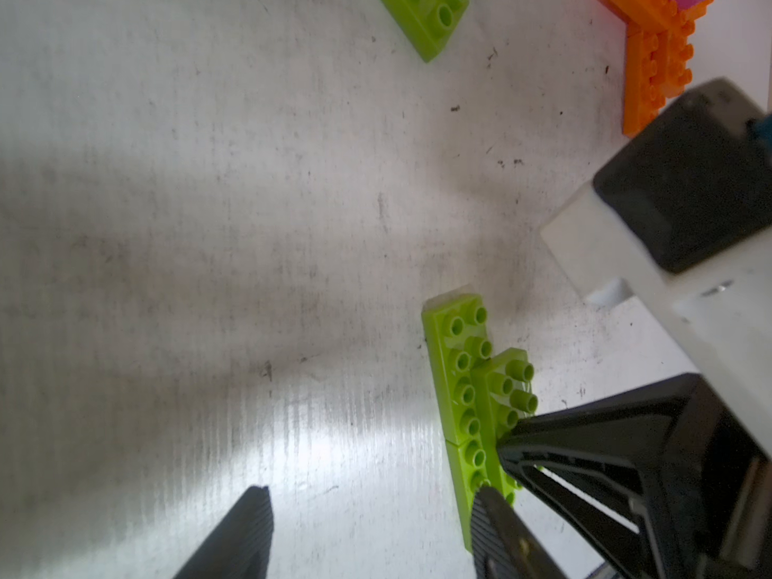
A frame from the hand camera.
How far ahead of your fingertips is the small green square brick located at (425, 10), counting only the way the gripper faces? 118 millimetres
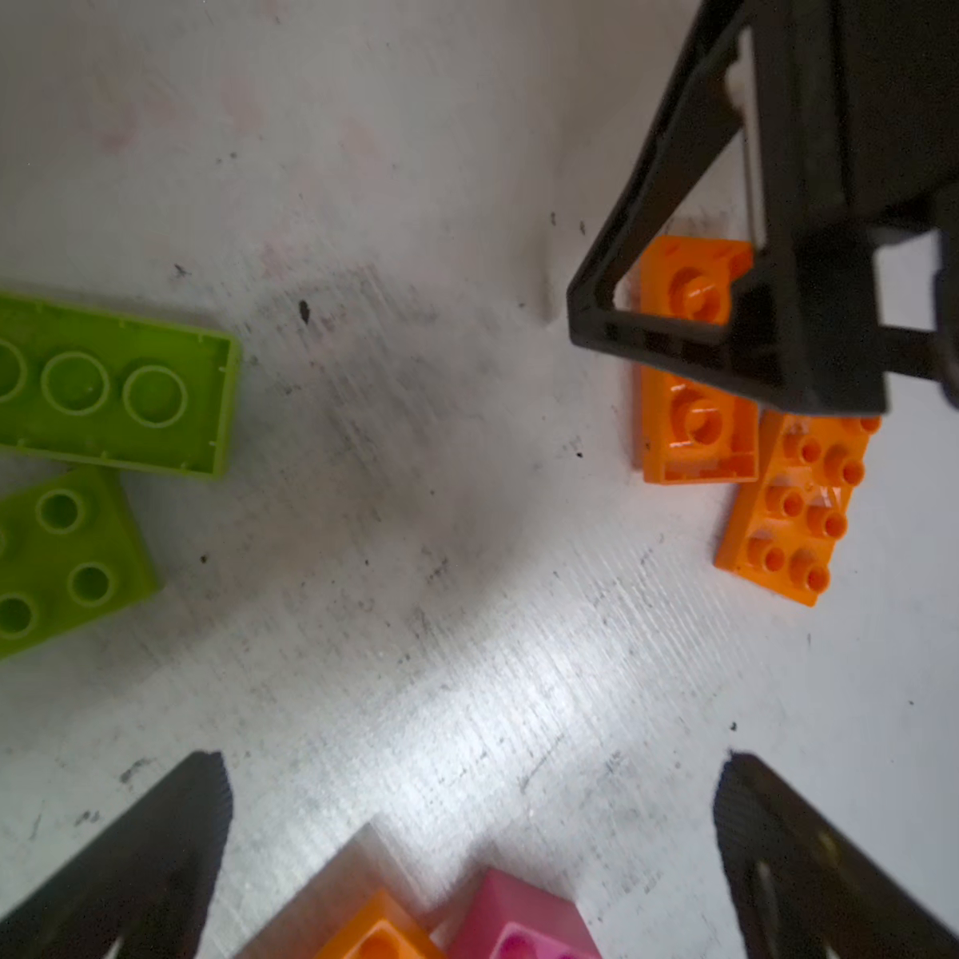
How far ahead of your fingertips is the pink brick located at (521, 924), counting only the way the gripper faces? 11 millimetres
